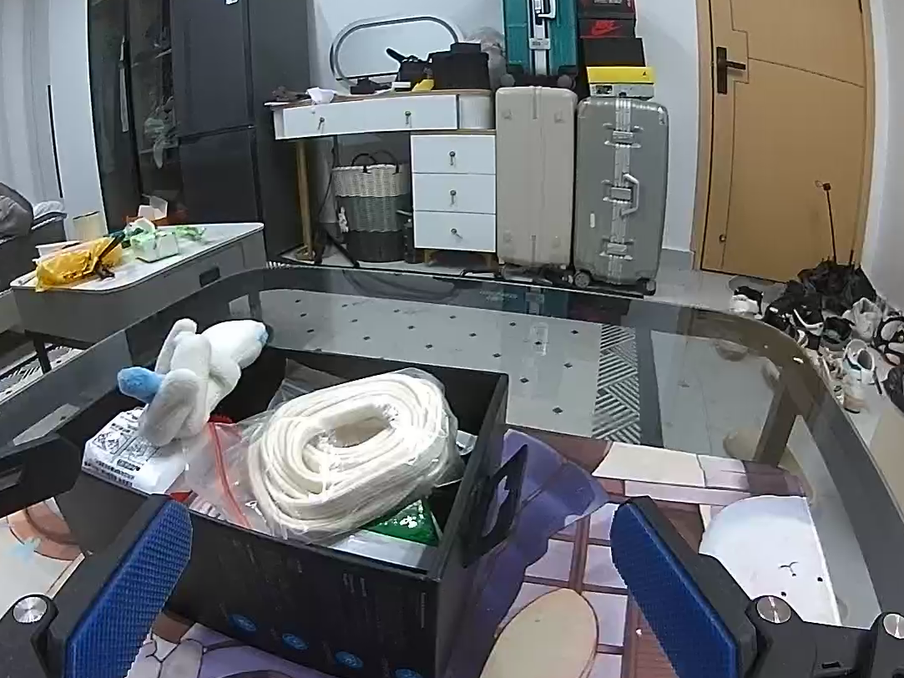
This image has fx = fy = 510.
- If the black box @ (593, 4) swapped spots with whatever lies at the centre of the frame, would the centre item head left or right?
= right
- Is a small leftward camera yaw a good way to centre the black box @ (593, 4)?
= no
